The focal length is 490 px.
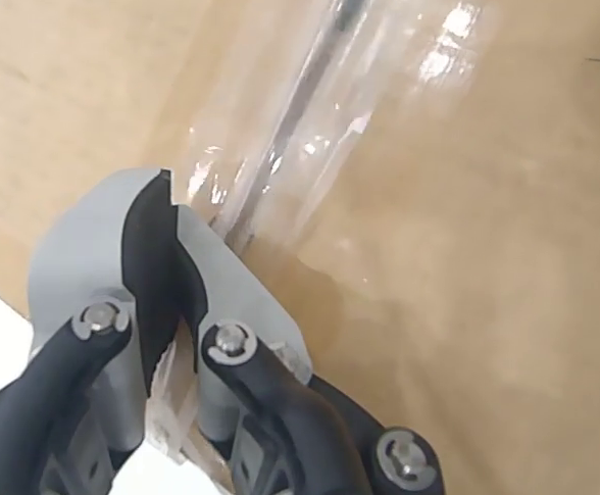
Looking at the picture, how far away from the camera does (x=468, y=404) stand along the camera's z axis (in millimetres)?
119

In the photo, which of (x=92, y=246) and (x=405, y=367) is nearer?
(x=92, y=246)

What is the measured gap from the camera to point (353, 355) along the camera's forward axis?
0.409 feet

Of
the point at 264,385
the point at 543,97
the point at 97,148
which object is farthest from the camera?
the point at 97,148

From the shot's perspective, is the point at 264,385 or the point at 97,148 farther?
the point at 97,148

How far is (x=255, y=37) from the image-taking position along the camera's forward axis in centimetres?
13.0

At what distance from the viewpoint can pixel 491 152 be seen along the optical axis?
0.117 m

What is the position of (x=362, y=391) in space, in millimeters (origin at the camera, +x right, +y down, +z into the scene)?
(14, 34, 124)

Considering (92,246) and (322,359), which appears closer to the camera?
(92,246)

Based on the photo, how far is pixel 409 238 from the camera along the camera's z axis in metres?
0.121

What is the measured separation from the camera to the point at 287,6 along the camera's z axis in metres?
0.128

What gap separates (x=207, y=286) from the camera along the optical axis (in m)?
0.104

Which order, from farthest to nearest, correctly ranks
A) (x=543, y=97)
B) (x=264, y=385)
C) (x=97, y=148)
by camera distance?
(x=97, y=148) → (x=543, y=97) → (x=264, y=385)

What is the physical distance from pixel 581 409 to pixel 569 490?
0.017 meters

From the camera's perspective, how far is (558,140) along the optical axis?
114 mm

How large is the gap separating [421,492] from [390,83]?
0.283ft

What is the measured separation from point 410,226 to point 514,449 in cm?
5.1

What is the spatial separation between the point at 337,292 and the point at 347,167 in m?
0.030

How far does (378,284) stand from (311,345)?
0.022m

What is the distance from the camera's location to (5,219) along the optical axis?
0.504 feet

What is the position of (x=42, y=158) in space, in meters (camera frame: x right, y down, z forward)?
(-0.086, -0.030, 0.150)

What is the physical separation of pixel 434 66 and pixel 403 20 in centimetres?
1.4

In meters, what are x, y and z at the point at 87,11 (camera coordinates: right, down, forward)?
(-0.067, -0.077, 0.143)
